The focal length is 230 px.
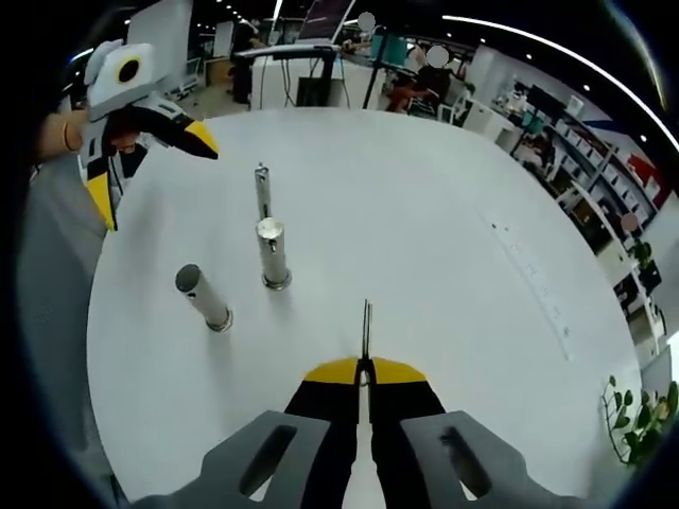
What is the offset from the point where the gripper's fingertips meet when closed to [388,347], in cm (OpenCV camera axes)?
(2.5, 1.2, 5.1)

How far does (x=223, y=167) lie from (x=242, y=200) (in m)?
0.097

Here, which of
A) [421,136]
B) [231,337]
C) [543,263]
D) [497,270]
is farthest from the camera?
[421,136]

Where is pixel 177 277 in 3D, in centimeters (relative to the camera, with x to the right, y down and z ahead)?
(-10.7, 1.1, 10.5)

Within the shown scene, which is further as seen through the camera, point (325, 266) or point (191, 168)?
point (191, 168)

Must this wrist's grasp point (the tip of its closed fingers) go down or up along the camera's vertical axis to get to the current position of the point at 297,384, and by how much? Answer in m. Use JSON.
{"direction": "down", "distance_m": 0.031}

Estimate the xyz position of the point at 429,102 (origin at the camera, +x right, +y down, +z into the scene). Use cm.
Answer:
(80.3, -167.7, 187.8)

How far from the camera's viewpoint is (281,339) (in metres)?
0.162

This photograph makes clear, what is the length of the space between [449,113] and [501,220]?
7.795 feet

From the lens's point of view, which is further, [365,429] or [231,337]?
[231,337]

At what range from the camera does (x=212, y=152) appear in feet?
0.531

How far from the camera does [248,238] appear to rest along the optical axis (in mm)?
211

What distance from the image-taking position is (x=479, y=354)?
185mm

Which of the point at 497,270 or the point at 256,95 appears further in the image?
the point at 256,95

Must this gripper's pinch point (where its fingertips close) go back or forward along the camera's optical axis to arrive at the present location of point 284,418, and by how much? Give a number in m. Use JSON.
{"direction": "back", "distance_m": 0.074}

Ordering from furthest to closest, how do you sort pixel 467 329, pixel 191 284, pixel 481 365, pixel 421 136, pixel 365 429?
pixel 421 136
pixel 467 329
pixel 481 365
pixel 365 429
pixel 191 284

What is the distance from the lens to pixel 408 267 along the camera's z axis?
0.231m

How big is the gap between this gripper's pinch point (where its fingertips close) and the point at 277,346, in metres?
0.072

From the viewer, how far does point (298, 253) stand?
0.700 ft

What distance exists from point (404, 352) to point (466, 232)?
0.202m

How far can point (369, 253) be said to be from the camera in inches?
9.09

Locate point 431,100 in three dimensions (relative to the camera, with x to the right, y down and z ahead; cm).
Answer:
(82.4, -169.7, 185.7)

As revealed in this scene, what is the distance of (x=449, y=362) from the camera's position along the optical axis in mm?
176

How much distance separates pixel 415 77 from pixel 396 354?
2591mm

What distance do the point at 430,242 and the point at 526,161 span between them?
4.265 m

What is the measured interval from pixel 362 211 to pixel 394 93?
2.339m

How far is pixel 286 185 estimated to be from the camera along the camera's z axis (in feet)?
0.891
